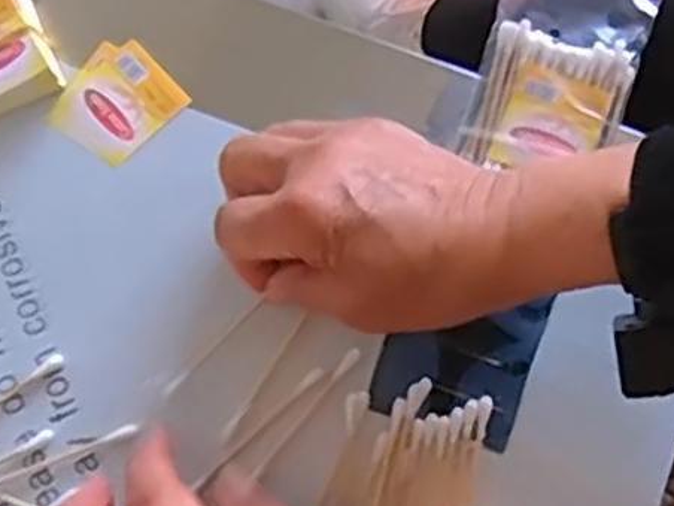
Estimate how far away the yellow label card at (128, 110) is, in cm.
41.3
